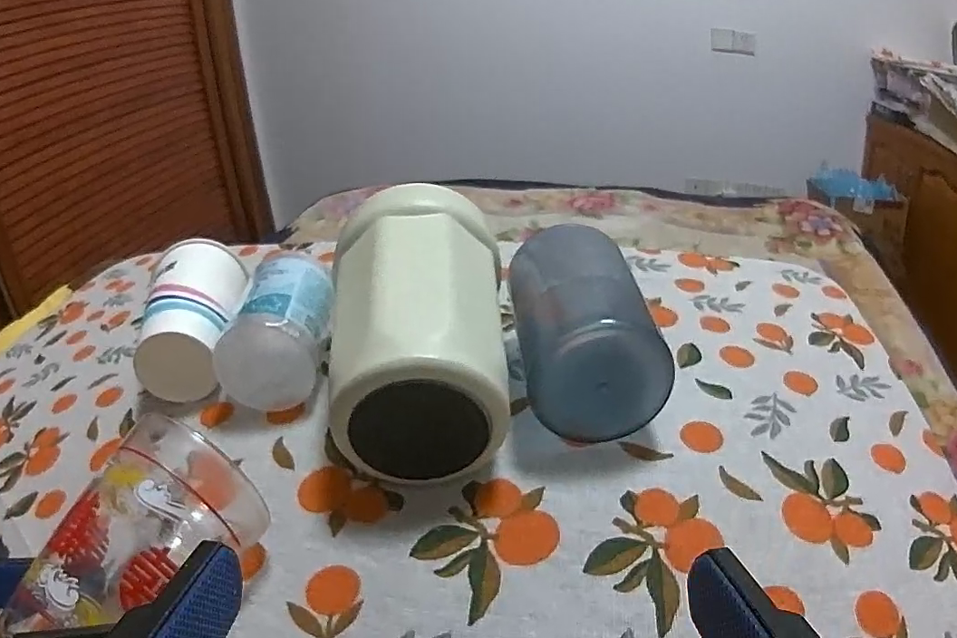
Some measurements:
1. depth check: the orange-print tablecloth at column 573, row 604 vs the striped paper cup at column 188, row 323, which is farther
striped paper cup
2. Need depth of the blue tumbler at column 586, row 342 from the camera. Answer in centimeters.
21
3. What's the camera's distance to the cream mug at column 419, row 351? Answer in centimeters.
19
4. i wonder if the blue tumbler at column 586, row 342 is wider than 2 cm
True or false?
True
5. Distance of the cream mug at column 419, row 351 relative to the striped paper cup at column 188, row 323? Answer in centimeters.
15
